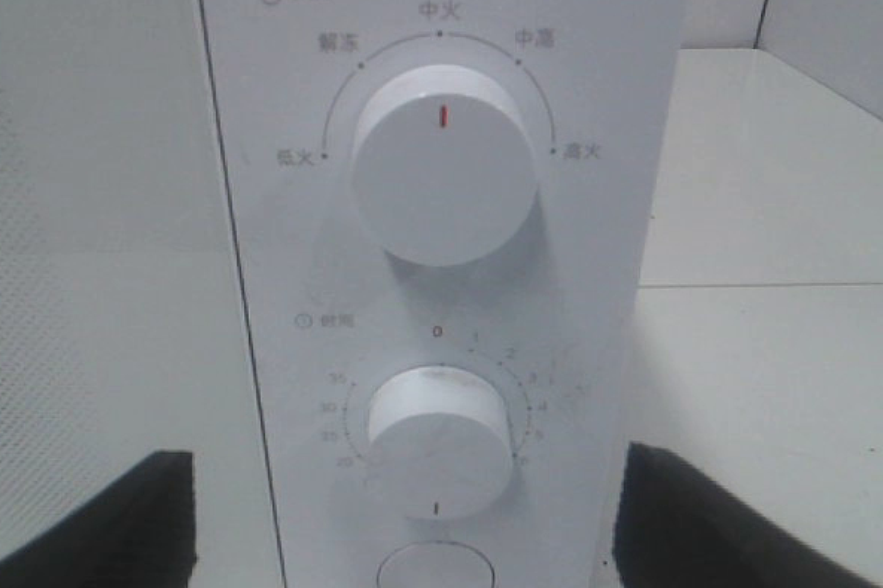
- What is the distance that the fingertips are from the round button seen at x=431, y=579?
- I estimate 12.0 cm.
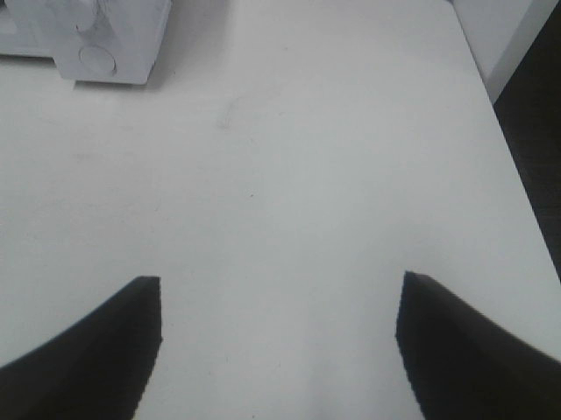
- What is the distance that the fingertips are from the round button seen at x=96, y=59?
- I estimate 42.3 cm.
